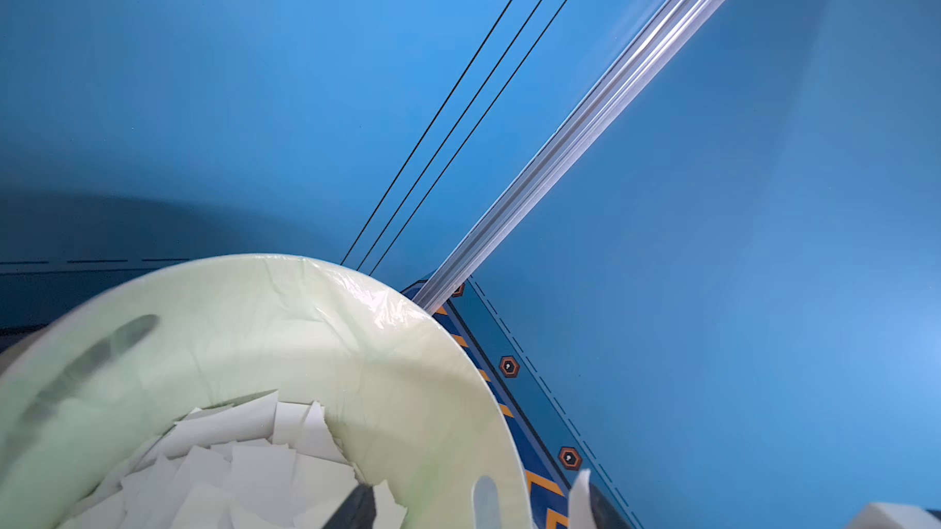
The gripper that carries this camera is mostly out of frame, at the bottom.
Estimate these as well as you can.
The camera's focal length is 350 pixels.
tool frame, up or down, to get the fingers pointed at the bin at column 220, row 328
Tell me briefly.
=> The gripper should go down.
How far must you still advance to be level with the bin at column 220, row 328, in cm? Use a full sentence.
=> The along-axis distance from the fingertips to the bin works out to 14.1 centimeters.
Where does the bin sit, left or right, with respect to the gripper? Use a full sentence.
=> Relative to the end effector, the bin falls on the left.
